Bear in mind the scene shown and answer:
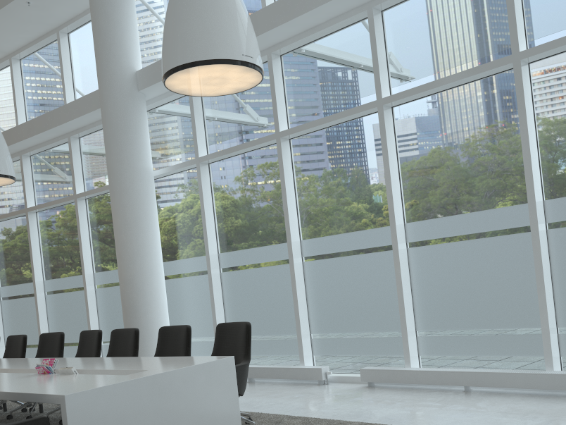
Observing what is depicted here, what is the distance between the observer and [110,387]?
410 centimetres

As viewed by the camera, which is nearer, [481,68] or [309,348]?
[481,68]

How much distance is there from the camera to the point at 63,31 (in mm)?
11517

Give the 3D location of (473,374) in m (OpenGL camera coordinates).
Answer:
(1.88, -1.59, -5.98)

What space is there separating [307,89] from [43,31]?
602 centimetres

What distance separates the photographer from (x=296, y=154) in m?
8.17

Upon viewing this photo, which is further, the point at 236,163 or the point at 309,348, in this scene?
the point at 236,163

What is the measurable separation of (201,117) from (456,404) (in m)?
5.64

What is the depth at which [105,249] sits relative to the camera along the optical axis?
10.9 m

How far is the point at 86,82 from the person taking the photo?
444 inches

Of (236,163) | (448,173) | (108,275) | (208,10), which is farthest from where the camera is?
(108,275)

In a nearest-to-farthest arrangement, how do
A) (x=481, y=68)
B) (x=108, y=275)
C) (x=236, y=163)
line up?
(x=481, y=68)
(x=236, y=163)
(x=108, y=275)

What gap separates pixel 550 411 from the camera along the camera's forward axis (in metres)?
4.93

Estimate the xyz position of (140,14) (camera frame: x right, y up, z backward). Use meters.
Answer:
(-2.24, 3.10, -10.33)

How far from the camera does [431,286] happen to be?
676 centimetres

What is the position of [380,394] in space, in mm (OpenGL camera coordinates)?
(1030, -1914, -6412)

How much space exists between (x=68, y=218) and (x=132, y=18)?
3932 mm

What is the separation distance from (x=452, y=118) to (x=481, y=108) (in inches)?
13.0

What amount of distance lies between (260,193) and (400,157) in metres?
2.25

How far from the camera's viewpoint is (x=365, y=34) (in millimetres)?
7439

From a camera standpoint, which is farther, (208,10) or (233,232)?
(233,232)

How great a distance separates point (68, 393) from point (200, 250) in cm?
554

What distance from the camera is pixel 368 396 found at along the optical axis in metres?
6.37
